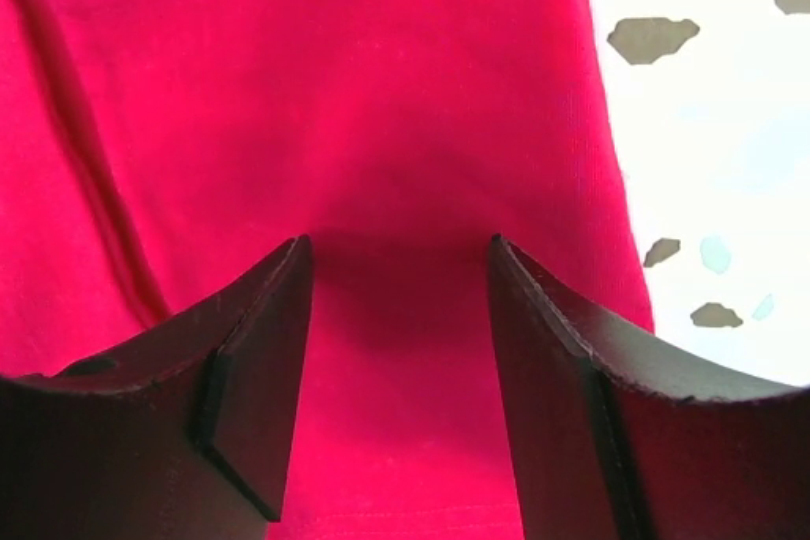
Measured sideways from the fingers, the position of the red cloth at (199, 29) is 4.6 centimeters to the left.
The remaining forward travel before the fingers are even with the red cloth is 3.7 centimeters.
